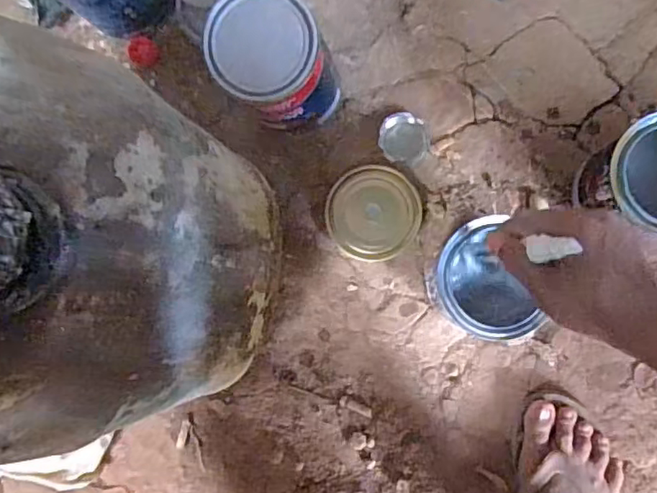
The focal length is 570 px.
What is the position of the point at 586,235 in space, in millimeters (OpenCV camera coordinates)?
(175, -7, 370)

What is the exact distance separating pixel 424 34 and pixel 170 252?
0.44m

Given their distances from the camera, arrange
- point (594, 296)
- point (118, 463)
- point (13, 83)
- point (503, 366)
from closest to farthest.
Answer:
point (13, 83) → point (594, 296) → point (503, 366) → point (118, 463)

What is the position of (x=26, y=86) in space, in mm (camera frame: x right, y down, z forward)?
(-128, -68, 270)

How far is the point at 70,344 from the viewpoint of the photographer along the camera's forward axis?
29.3 centimetres

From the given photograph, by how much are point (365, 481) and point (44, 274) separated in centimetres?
46.2

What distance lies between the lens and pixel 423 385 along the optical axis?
2.025 ft

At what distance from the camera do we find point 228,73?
0.55m

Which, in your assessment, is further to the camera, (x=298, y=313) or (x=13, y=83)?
(x=298, y=313)

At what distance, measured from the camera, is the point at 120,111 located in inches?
12.53

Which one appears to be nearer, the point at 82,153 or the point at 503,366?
the point at 82,153

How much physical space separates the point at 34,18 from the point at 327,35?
0.34 metres

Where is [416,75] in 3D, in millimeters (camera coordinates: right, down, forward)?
(101, -191, 648)

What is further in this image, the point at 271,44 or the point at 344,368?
the point at 344,368

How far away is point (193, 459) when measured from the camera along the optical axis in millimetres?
660

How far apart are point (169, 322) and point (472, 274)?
11.03 inches

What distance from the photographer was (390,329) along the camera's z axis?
2.057ft

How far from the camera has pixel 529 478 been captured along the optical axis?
55.7 centimetres

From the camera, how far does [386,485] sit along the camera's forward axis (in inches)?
24.38

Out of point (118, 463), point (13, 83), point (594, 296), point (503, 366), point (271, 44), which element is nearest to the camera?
point (13, 83)

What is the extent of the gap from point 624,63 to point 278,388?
0.53 m

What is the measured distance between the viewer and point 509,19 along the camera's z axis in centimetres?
63.9

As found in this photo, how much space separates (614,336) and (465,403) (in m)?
0.27
